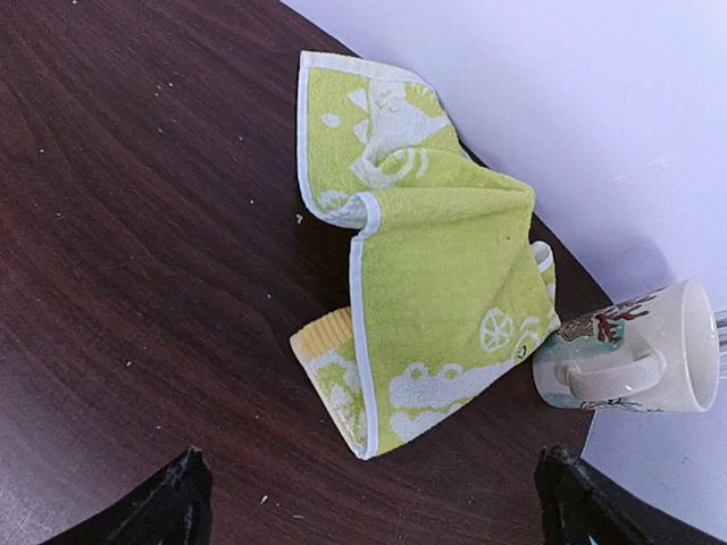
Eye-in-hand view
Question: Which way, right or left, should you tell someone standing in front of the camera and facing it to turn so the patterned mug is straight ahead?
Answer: left

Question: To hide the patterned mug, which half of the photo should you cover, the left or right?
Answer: right

